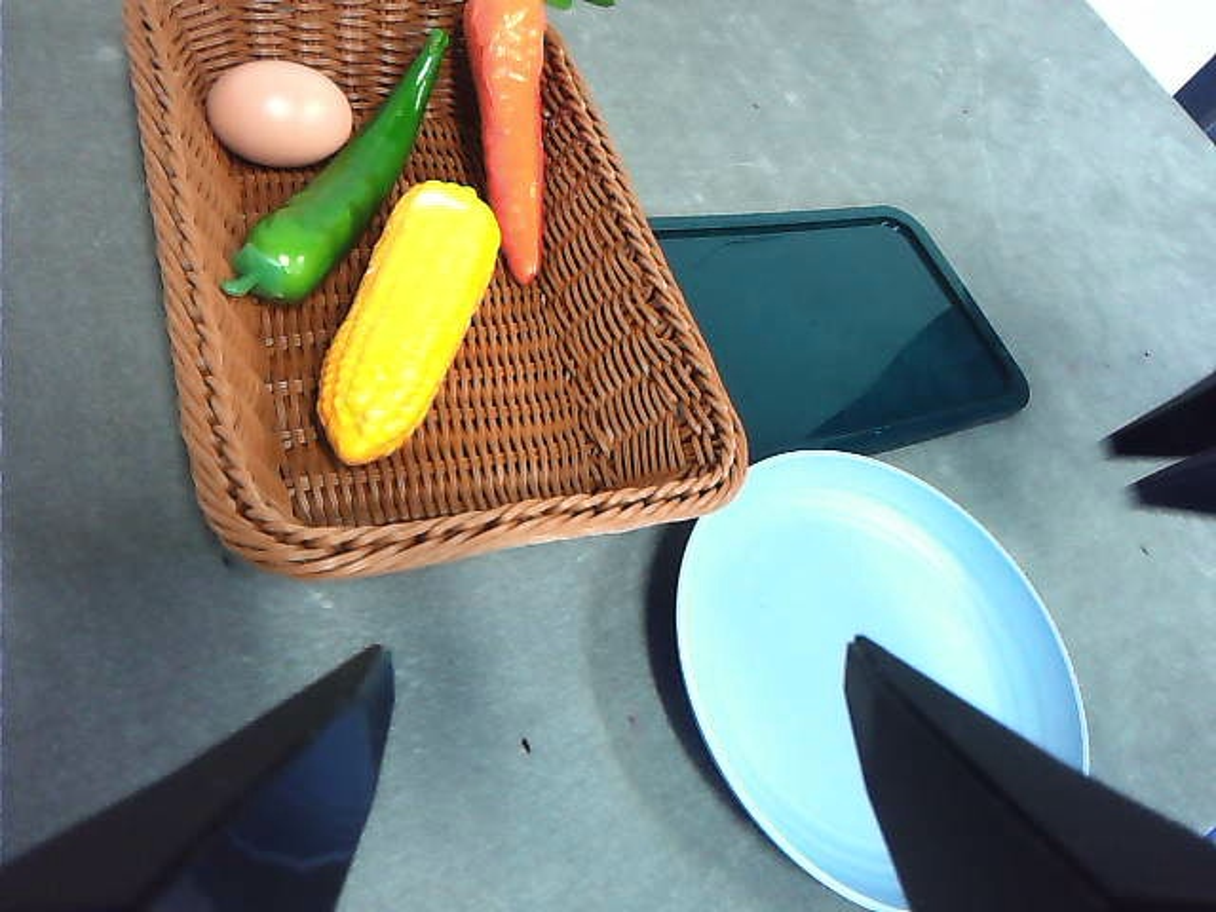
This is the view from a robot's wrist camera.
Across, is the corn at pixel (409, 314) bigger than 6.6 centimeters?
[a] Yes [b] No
[b] No
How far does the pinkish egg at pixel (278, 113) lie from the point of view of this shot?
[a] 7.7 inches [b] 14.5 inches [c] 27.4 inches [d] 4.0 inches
[b] 14.5 inches
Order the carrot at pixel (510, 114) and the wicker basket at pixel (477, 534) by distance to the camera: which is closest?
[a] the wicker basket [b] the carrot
[a] the wicker basket
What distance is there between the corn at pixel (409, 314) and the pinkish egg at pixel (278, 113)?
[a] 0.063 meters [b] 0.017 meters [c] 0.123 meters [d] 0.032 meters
[c] 0.123 meters
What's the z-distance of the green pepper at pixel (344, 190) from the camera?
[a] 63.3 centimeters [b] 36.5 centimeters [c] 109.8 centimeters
[b] 36.5 centimeters
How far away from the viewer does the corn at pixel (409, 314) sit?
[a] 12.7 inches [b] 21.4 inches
[a] 12.7 inches
